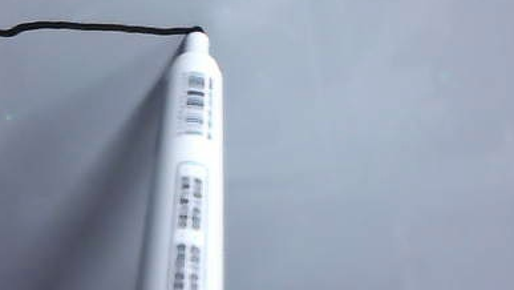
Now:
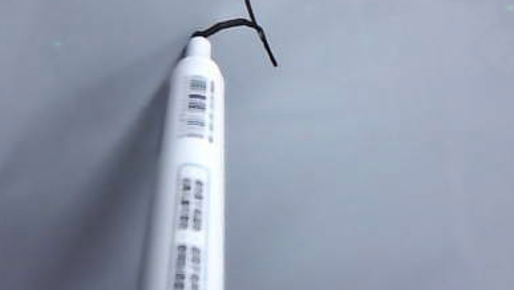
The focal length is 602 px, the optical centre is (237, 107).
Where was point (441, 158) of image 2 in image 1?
[404, 262]
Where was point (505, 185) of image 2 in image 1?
[461, 284]
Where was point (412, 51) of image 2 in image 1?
[376, 171]
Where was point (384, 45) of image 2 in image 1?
[352, 167]
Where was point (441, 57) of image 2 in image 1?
[401, 177]
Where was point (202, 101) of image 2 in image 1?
moved
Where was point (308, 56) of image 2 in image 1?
[285, 176]
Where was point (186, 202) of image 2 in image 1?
moved
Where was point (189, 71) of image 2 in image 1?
moved
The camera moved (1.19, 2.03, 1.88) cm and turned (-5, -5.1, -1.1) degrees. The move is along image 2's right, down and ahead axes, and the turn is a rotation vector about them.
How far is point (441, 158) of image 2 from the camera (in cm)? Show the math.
Same point in image 1: (404, 262)
Lens distortion: small
Corrected for the turn = (404, 262) rotated by (5, 5.1, 1.1) degrees = (457, 214)
Shift in y = 214 − 158 = 56 px
Pixels from centre = 214 − 107 = 107 px
Depth = (focal length × move down − pixels from centre × move ahead) ÷ shift = (602 × 2.03 − 107 × 1.88) ÷ 56 = (1222.06 − 201.16) ÷ 56 = 1020.9 ÷ 56 = 18.2 cm
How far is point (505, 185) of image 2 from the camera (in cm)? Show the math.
Same point in image 1: (461, 284)
Lens distortion: small
Corrected for the turn = (461, 284) rotated by (5, 5.1, 1.1) degrees = (515, 238)
Shift in y = 238 − 185 = 53 px
Pixels from centre = 238 − 107 = 131 px
Depth = (focal length × move down − pixels from centre × move ahead) ÷ shift = (602 × 2.03 − 131 × 1.88) ÷ 53 = (1222.06 − 246.28) ÷ 53 = 975.78 ÷ 53 = 18.4 cm
